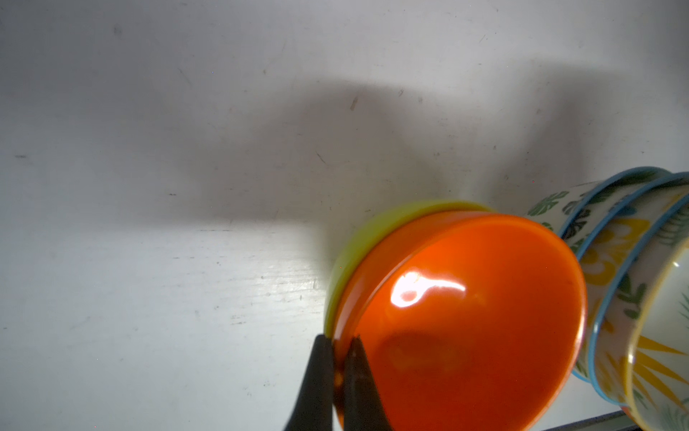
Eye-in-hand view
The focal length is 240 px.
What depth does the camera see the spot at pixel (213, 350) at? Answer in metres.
0.152 metres.
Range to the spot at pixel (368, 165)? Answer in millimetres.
147 millimetres.
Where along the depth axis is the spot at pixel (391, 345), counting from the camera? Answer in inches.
5.5 inches.
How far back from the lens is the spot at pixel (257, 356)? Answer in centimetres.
16.0 centimetres.
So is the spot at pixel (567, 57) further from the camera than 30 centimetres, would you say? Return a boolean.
False
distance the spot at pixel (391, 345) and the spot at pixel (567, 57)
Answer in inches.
8.3 inches.
